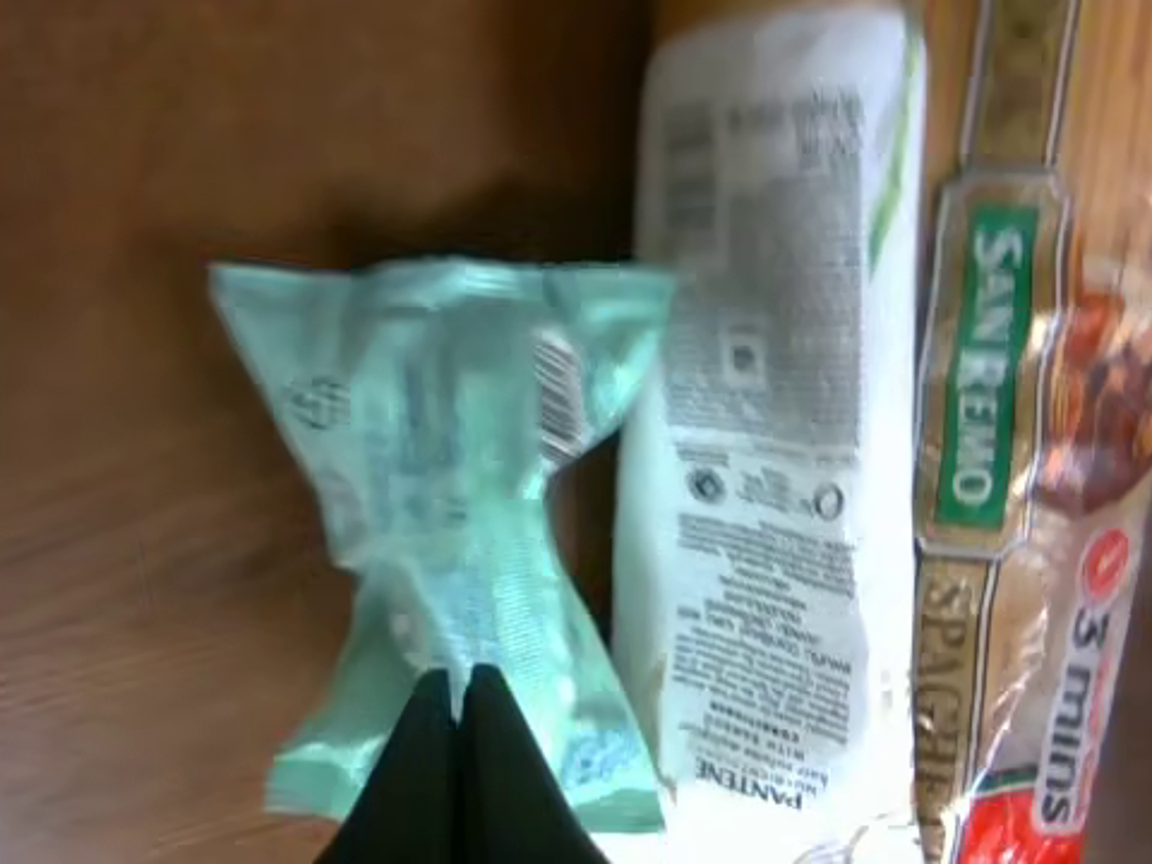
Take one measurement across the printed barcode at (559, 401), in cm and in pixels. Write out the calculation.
Actual size ≈ 2.3 cm
Endpoints: (555, 333), (564, 460)
Size in pixels = √((564 - 555)² + (460 - 333)²) = 127 px
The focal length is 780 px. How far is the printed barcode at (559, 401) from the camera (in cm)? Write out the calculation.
Distance = focal length × actual size / size in pixels = 780 × 2.3 / 127 = 14.1 cm
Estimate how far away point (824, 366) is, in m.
0.135
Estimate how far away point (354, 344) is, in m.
0.134
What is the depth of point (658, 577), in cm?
17.0
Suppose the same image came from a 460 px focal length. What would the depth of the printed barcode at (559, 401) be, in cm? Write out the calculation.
Distance = focal length × actual size / size in pixels = 460 × 2.3 / 127 = 8.3 cm
